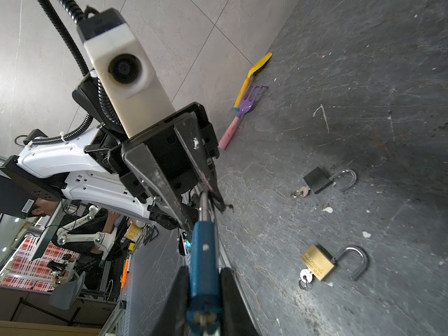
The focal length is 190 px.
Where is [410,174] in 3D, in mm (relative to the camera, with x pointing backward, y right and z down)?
(-240, 212, 7)

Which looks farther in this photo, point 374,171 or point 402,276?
point 374,171

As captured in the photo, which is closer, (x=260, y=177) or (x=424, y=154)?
(x=424, y=154)

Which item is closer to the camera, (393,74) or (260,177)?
(393,74)

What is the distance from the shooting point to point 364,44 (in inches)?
14.35

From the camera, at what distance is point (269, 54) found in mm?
616

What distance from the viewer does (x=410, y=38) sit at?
1.012 feet

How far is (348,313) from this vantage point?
0.745 feet

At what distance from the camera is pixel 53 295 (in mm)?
2037

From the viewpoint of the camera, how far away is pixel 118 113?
14.8 cm

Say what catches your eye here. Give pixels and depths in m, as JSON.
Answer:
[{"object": "key", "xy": [304, 274], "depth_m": 0.272}]

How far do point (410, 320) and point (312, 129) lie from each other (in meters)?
0.267

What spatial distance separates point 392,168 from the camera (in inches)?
10.07

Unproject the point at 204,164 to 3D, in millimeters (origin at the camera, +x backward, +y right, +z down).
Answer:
(-142, -16, -2)

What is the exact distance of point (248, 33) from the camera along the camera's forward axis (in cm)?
68.9

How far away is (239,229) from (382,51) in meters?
0.378

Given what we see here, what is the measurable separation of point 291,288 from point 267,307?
0.050m

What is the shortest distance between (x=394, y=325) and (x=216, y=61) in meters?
0.727
